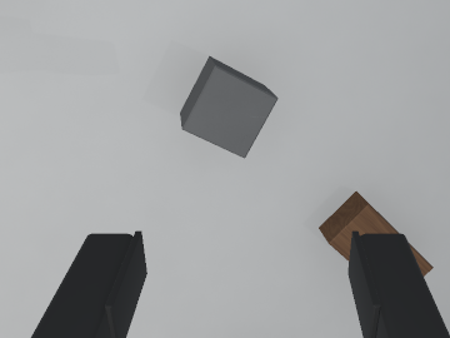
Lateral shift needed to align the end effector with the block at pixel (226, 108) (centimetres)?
left by 1.4 centimetres
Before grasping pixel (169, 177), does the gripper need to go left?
yep
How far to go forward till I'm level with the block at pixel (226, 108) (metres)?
0.110 metres
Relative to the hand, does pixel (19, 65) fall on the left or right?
left
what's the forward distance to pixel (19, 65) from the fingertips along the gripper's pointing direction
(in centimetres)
12.8 centimetres
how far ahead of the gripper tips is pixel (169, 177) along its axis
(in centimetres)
13.2 centimetres
